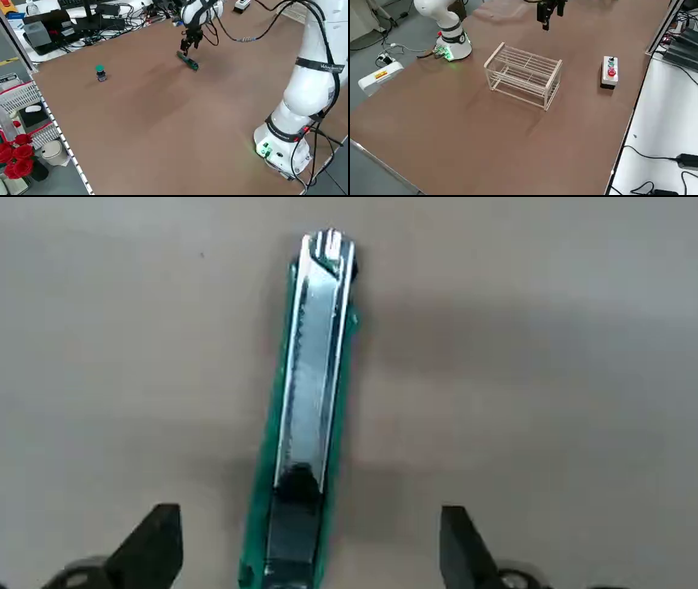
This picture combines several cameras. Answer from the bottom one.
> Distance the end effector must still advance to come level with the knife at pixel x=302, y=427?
Looks like 3.9 cm.
